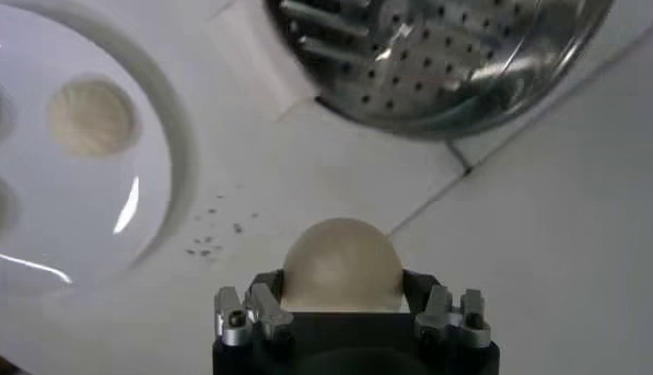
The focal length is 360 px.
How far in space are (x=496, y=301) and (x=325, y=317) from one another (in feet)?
1.952

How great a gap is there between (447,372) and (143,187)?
418mm

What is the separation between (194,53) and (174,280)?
306 millimetres

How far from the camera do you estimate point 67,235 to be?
17.48 inches

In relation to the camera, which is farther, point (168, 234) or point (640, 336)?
point (640, 336)

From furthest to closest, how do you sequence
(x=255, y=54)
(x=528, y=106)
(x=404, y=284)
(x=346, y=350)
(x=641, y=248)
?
(x=641, y=248), (x=528, y=106), (x=255, y=54), (x=404, y=284), (x=346, y=350)

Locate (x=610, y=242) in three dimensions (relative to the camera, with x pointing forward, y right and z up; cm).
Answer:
(66.0, 53.1, -10.2)

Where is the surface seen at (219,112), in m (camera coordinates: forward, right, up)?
(0.450, -0.134, 0.094)

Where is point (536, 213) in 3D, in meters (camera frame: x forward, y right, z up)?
(0.604, 0.357, -0.045)

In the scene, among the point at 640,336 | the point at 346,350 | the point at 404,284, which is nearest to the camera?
the point at 346,350

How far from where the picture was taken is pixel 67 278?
458mm

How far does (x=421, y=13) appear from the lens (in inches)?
12.92

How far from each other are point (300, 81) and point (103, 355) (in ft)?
1.666

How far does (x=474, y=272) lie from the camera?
0.613 metres

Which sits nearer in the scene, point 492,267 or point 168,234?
point 168,234

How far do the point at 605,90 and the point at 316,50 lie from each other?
497 mm

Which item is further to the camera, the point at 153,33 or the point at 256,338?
the point at 153,33

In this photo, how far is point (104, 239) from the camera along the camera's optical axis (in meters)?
0.454

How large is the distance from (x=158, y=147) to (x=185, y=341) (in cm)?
30.1

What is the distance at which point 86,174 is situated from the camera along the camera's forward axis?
0.429m

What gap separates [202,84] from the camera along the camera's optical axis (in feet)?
1.431

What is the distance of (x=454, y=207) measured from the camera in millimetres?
559

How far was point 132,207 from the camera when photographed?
1.471 feet
